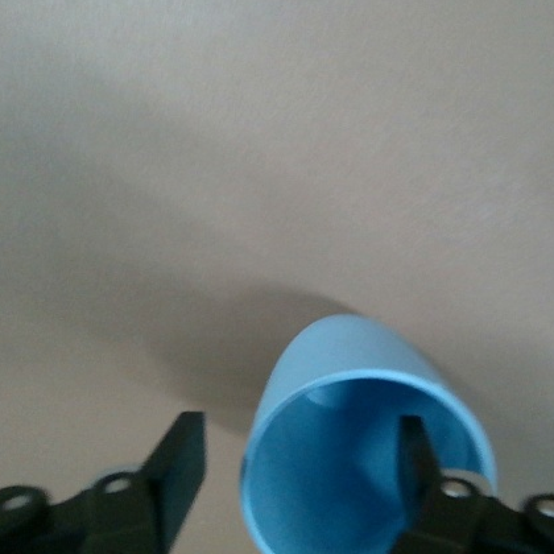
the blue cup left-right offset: Right 0.006 m.
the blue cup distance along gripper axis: 0.021 m.
